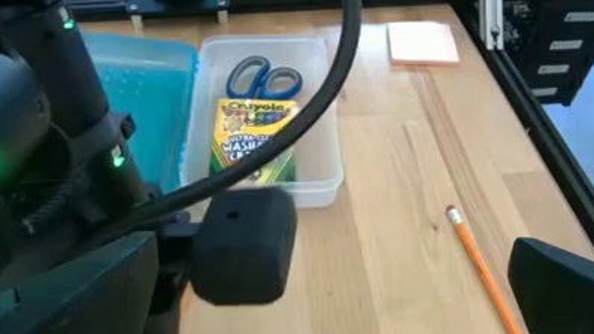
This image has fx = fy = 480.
**Question:** Depth of the spot at (x=441, y=182) from the viewer?
[a] 28.2 inches [b] 46.7 inches [c] 77.3 inches [d] 17.1 inches
**Answer:** [d] 17.1 inches

**Question:** Determine whether the spot at (x=541, y=237) is positioned at a distance of less than 9 inches from the camera.
[a] No [b] Yes
**Answer:** [a] No

**Question:** How far apart are the spot at (x=441, y=182) and the spot at (x=439, y=35) in real space, point to point?
[a] 31.4 inches [b] 17.0 inches [c] 9.2 inches [d] 5.0 inches
**Answer:** [c] 9.2 inches

**Question:** Estimate the distance between the camera and the spot at (x=523, y=310).
[a] 4.0 inches [b] 7.7 inches [c] 2.1 inches
**Answer:** [a] 4.0 inches

**Question:** The spot at (x=248, y=66) to the spot at (x=541, y=237), how far?
[a] 24.4 inches [b] 13.2 inches [c] 7.1 inches [d] 3.9 inches
**Answer:** [b] 13.2 inches

**Question:** From the camera's point of view, is the spot at (x=439, y=35) more than 40 inches away?
[a] Yes [b] No
**Answer:** [b] No

